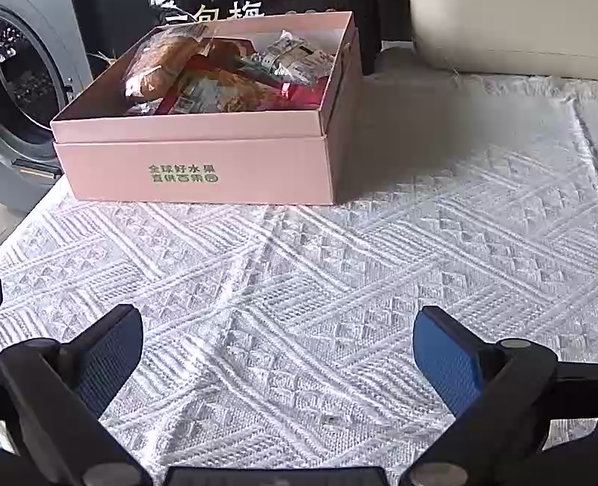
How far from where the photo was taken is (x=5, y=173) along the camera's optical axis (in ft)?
4.11

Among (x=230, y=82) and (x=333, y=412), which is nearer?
(x=333, y=412)

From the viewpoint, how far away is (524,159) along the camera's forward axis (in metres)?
0.37

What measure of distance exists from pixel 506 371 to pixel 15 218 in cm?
151.1

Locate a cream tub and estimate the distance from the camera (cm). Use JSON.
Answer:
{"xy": [528, 15], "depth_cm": 43.1}

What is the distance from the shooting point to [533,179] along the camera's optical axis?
35.2 centimetres

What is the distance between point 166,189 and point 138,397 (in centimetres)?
16.2

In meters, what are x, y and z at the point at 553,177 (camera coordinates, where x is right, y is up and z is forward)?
(0.174, 0.041, 0.351)

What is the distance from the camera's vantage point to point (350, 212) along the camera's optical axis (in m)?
0.35

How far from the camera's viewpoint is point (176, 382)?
262mm

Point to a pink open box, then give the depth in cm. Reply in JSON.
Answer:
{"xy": [194, 170], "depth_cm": 35.7}

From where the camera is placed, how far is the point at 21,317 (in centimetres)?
30.6

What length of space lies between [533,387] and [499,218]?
0.873 ft

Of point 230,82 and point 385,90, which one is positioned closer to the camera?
point 230,82

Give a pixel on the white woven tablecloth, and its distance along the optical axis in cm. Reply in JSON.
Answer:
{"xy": [417, 244], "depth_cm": 31.8}

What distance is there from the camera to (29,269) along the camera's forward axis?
0.34m

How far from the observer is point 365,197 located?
1.181ft

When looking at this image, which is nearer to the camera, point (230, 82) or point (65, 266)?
point (65, 266)

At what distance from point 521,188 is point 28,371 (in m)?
0.33

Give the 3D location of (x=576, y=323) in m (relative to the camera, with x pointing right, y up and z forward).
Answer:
(0.140, -0.044, 0.256)
